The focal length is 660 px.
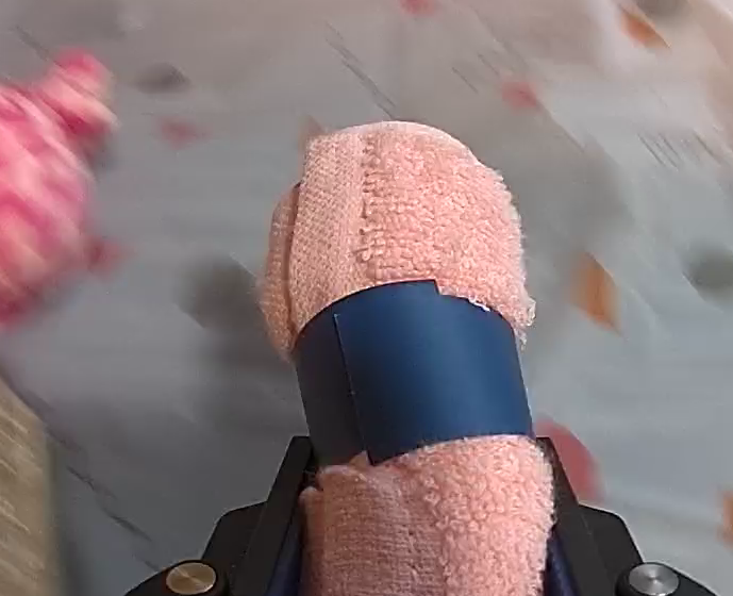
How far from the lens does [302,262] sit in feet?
0.345

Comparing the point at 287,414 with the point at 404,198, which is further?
the point at 287,414

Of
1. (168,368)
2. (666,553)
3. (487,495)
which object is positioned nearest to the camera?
(487,495)

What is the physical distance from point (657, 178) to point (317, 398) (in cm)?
24.6

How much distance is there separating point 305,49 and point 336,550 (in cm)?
34.6

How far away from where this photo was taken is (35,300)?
0.268 metres

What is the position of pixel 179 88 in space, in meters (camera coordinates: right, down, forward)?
(-0.112, -0.122, 0.361)

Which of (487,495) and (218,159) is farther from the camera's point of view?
(218,159)

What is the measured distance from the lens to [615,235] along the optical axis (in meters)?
0.268

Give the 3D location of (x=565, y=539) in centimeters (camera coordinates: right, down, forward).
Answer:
(2.8, 3.5, 8.5)

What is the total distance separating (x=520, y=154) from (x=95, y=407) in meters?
0.219

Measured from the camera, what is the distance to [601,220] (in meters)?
0.272

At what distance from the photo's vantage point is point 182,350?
0.261m

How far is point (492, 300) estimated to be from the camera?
0.354 feet

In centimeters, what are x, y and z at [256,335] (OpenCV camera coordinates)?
(-4.5, 1.5, 26.4)

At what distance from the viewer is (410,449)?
0.301 feet

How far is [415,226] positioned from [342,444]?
0.037 metres

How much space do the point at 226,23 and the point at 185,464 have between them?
293 millimetres

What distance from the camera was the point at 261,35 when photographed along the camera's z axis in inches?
15.30

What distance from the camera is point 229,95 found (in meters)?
0.356

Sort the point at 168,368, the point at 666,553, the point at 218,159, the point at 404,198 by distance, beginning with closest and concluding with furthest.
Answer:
the point at 404,198
the point at 666,553
the point at 168,368
the point at 218,159

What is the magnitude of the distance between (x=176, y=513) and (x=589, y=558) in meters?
0.180

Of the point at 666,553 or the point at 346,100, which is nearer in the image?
the point at 666,553
